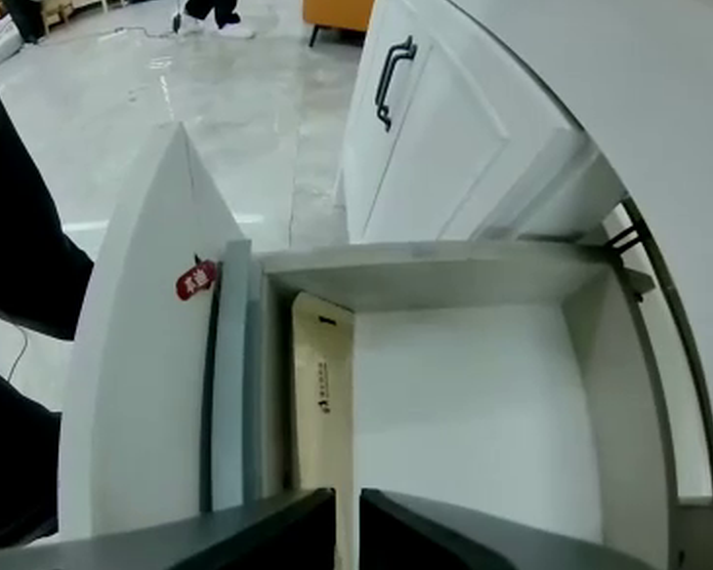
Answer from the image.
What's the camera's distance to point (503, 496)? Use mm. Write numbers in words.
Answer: one hundred forty-three millimetres
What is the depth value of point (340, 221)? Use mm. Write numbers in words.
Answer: eight hundred seventy-four millimetres
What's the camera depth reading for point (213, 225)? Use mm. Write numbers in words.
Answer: one hundred forty-five millimetres
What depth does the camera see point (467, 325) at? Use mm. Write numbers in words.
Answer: one hundred ninety-nine millimetres
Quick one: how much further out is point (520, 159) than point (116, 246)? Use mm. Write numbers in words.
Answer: eighty-nine millimetres
